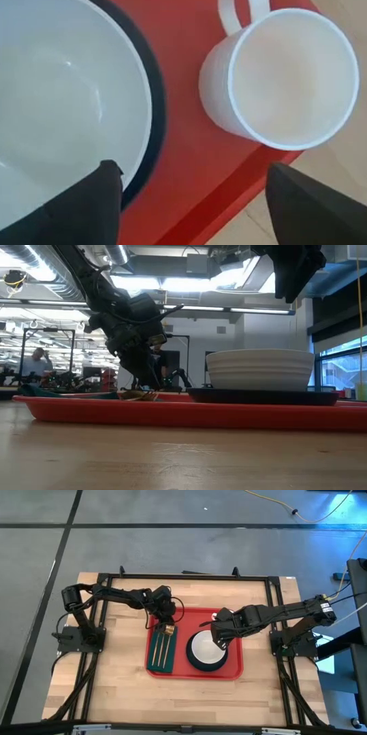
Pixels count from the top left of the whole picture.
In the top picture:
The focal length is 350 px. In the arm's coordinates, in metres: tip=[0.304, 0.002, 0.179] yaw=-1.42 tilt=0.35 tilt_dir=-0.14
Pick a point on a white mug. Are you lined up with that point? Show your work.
White mug: at (290, 76)
Spot straight below the gripper: (153, 140)
Error right in the image ≈ 0.096 m
Error up in the image ≈ 0.045 m
Image right, in the arm's axes = (cos(yaw), sin(yaw)) = (cos(-1.42), sin(-1.42)) = (0.150, -0.989)
Image up, in the arm's axes = (-sin(yaw), cos(yaw)) = (0.989, 0.150)
Move = error right × image right + error up × image up = 0.096 × (0.150, -0.989) + 0.045 × (0.989, 0.150) = (0.059, -0.088) m
New position = tip + move = (0.304, 0.002) + (0.059, -0.088) = (0.363, -0.086) m
Distance to move = √(0.059² + (-0.088)²) = 0.106 m
Lined up (within 0.02 m)? 0.106 ≥ 0.02, so no
